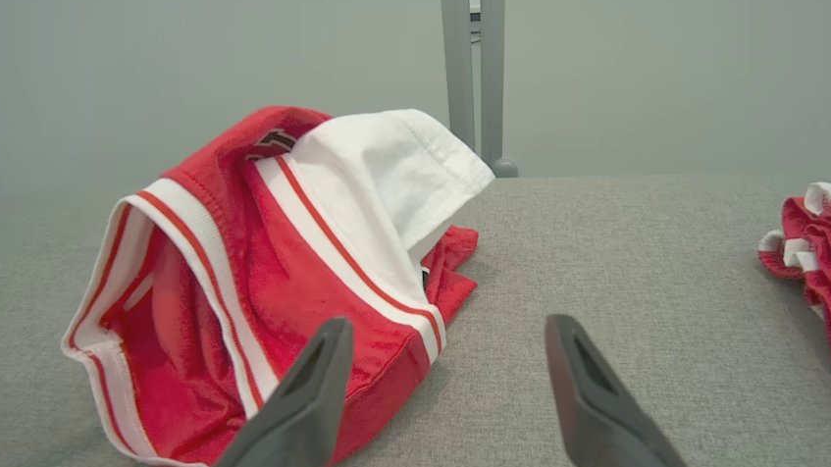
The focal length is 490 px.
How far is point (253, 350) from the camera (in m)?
0.203
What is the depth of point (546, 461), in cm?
21.0
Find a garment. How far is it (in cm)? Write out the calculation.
Location: (245, 233)
Endpoints: (116, 205), (432, 365)
Span in the image = √((432 − 116)² + (365 − 205)²) = 354 px
Real span ≈ 15.1 cm
Depth = focal length × real span ÷ span in the image = 490 × 15.1 ÷ 354 = 20.9 cm
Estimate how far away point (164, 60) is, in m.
0.694
